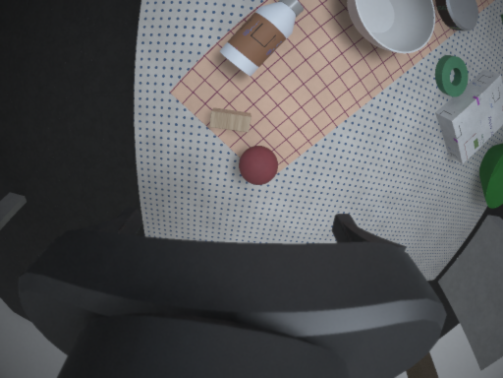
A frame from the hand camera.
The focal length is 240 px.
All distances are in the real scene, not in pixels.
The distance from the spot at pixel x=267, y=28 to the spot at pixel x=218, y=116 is 13.3cm.
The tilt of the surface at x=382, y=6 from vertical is 90 deg.
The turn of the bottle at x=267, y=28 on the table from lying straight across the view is 49 deg.
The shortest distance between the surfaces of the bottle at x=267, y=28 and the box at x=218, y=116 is 5.5cm.
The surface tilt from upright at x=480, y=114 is 90 deg.
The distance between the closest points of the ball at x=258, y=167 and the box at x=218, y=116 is 2.2cm.
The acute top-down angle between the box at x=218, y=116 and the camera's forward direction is 79 deg.
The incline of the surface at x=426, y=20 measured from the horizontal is 85 deg.
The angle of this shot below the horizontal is 58 deg.
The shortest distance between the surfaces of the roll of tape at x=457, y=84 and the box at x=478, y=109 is 0.6cm.
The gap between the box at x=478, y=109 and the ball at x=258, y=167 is 29.9cm.
